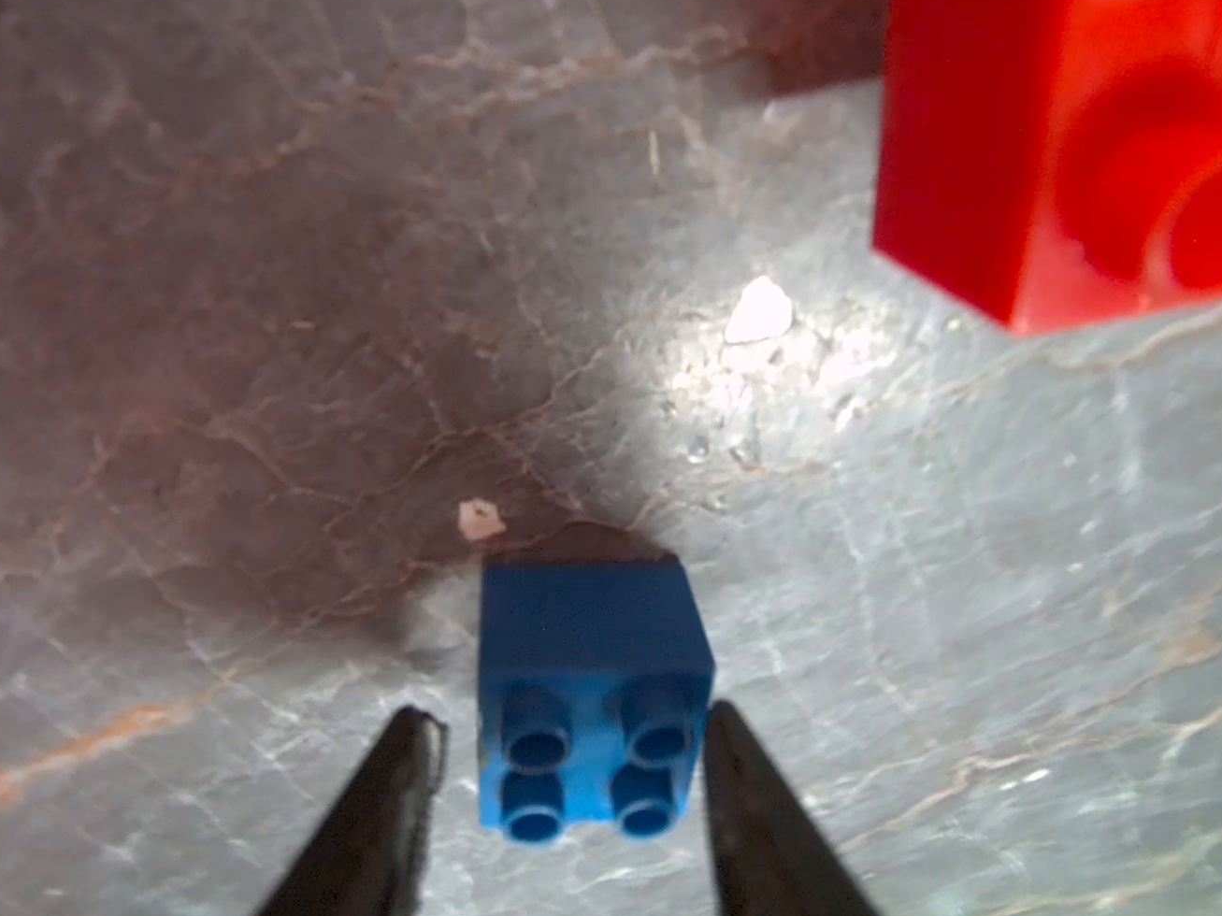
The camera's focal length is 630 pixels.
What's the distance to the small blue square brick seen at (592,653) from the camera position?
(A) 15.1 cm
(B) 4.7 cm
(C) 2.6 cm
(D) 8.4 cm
(D) 8.4 cm

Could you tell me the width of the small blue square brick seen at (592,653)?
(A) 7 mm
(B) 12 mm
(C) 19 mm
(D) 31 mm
(D) 31 mm

